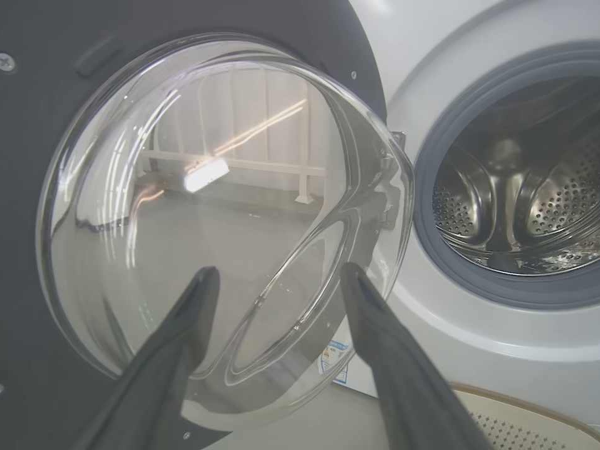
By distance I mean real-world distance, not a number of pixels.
**Question:** Between the spot at pixel <560, 325> and the spot at pixel <535, 90>, what's the distance?
**Answer:** Just about 32.3 centimeters.

**Question:** Guess how far the spot at pixel <440, 319> is from the lens.
**Answer:** Approximately 48.9 centimeters.

**Question:** Which lies at the greater depth: the spot at pixel <585, 99> or the spot at pixel <560, 325>?
**Answer:** I'd go with the spot at pixel <560, 325>.

**Question:** The spot at pixel <490, 167> is how far from the camera?
**Answer:** I'd estimate 41.8 centimeters.

**Question:** Would you say the spot at pixel <535, 90> sits under 50 centimeters away from the camera? True or false?
**Answer:** True

**Question:** The spot at pixel <418, 95> closer than 86 centimeters to the lens? True or false?
**Answer:** True

